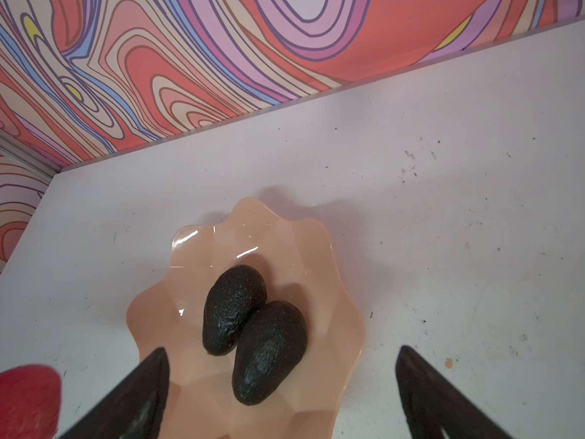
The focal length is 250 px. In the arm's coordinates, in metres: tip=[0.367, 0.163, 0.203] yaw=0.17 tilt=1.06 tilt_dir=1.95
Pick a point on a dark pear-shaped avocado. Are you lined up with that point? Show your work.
Dark pear-shaped avocado: pixel (274, 337)
Going straight down, the gripper lands at: (336, 373)
Offset right in the image ~ -0.049 m
Offset up in the image ~ 0.027 m
Image right, in the arm's axes = (cos(yaw), sin(yaw)) = (cos(0.17), sin(0.17)) = (0.986, 0.169)
Image up, in the arm's axes = (-sin(yaw), cos(yaw)) = (-0.169, 0.986)
Move = offset right * image right + offset up * image up = -0.049 * (0.986, 0.169) + 0.027 * (-0.169, 0.986) = (-0.053, 0.018) m
Goal = tip + move = (0.367, 0.163) + (-0.053, 0.018) = (0.314, 0.181) m
Distance to move = sqrt((-0.053)**2 + 0.018**2) = 0.056 m
Lined up (within 0.02 m)? 0.056 >= 0.02, so no
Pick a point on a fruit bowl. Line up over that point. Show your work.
Fruit bowl: pixel (284, 248)
Going straight down, the gripper lands at: (336, 373)
Offset right in the image ~ -0.048 m
Offset up in the image ~ 0.119 m
Image right, in the arm's axes = (cos(yaw), sin(yaw)) = (cos(0.17), sin(0.17)) = (0.986, 0.169)
Image up, in the arm's axes = (-sin(yaw), cos(yaw)) = (-0.169, 0.986)
Move = offset right * image right + offset up * image up = -0.048 * (0.986, 0.169) + 0.119 * (-0.169, 0.986) = (-0.067, 0.109) m
Goal = tip + move = (0.367, 0.163) + (-0.067, 0.109) = (0.300, 0.272) m
Distance to move = sqrt((-0.067)**2 + 0.109**2) = 0.128 m
Lined up to begin with (within 0.02 m)? 0.128 >= 0.02, so no
